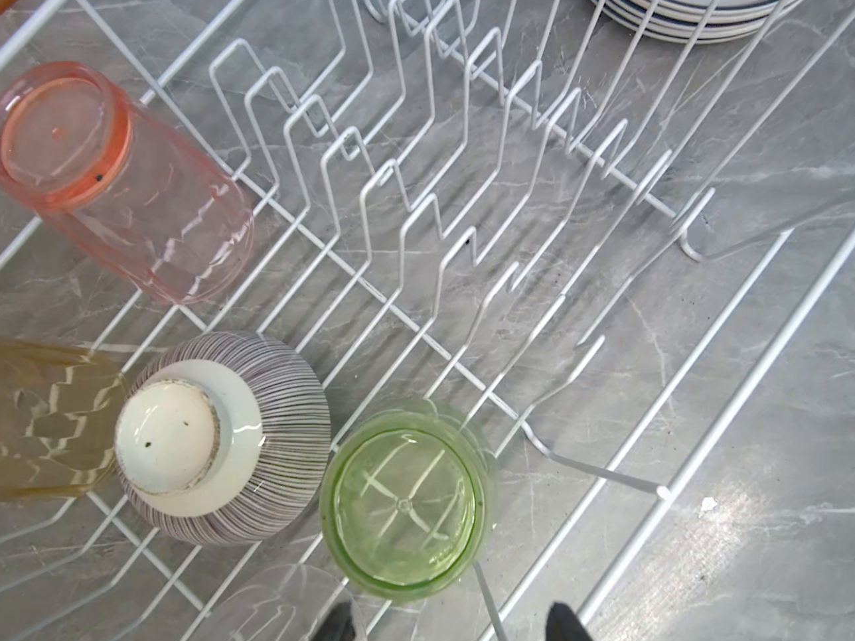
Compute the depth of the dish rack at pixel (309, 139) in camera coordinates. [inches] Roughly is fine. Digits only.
12
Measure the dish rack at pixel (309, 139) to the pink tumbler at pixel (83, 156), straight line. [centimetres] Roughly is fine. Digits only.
15
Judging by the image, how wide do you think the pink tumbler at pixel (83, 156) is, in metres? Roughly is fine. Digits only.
0.07
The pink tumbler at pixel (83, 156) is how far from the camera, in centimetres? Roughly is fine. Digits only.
19
